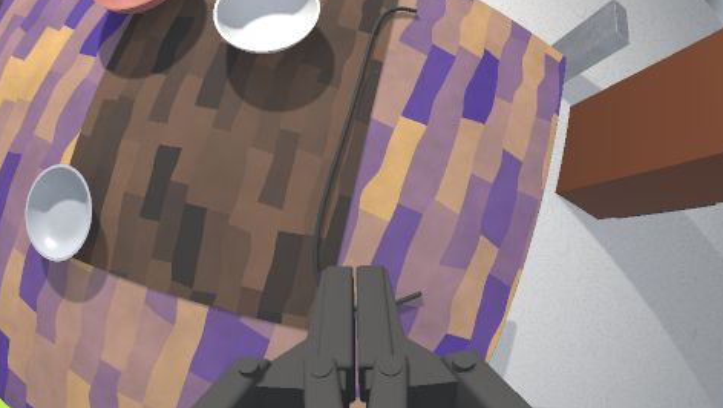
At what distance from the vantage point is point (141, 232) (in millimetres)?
281

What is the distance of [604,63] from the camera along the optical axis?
5.007ft

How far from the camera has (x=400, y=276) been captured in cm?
32.8

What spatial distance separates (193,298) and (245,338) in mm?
60

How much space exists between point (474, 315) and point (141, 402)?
1.174ft

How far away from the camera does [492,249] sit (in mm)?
351

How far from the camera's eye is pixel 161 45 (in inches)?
11.89

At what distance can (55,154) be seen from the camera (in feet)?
0.877

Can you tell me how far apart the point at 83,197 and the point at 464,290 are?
0.399 meters

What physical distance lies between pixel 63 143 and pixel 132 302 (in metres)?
0.187

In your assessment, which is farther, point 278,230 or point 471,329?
point 471,329

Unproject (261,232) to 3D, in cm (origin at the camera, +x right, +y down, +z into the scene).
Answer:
(-9.1, 2.6, 30.5)

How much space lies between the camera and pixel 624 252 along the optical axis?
1.394 meters

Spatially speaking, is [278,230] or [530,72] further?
[530,72]

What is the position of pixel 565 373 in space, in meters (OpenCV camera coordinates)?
(0.921, 0.774, 1.251)

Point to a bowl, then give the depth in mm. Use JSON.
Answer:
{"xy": [267, 11], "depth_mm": 325}

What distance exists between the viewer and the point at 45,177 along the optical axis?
0.246 metres

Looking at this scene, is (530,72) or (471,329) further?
(530,72)
